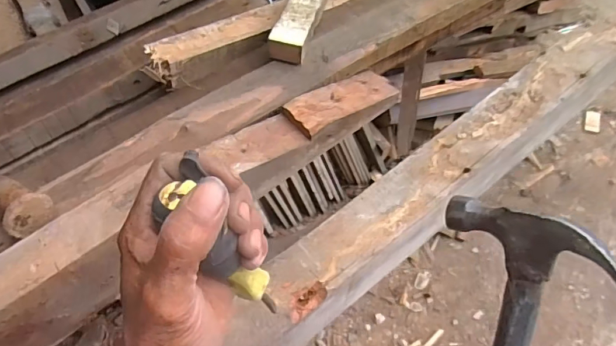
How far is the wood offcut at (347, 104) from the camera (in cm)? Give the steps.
Edge pixels: (292, 122), (388, 81)
True size ≈ 14.1 cm
Size in pixels = √((388 − 292)² + (122 − 81)²) = 104 px
Focal length ≈ 450 px
Depth = focal length × true size ÷ size in pixels = 450 × 14.1 ÷ 104 = 61.0 cm
